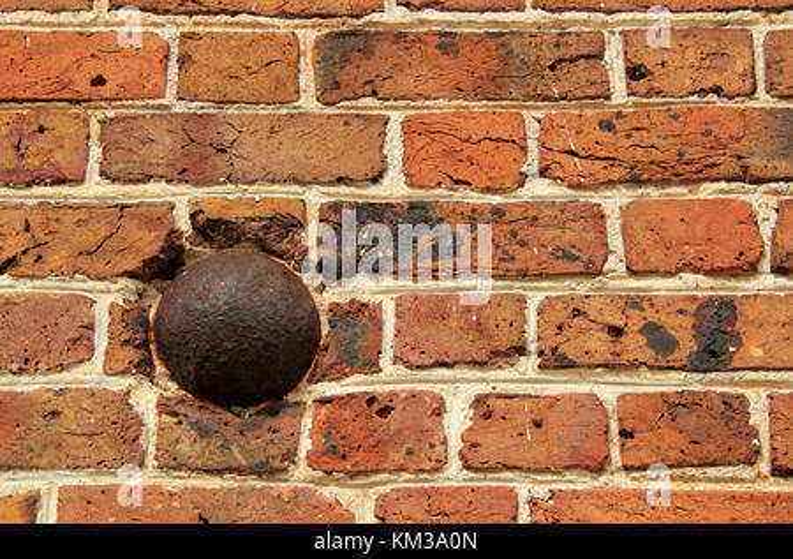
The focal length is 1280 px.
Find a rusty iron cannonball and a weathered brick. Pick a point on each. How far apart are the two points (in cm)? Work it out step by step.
Rusty iron cannonball: at (237, 328), depth: about 92.8 cm
Weathered brick: at (196, 506), depth: about 92.2 cm
Offset in the image plane: about 13.2 cm
Depth offset = 92.8 - 92.2 = 0.6 cm
Total distance = sqrt(offset in the image plane^2 + depth offset^2) = sqrt(13.2^2 + 0.6^2) = 13.2 cm
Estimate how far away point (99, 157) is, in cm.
98.1
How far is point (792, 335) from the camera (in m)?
0.95
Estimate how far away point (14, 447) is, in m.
0.93
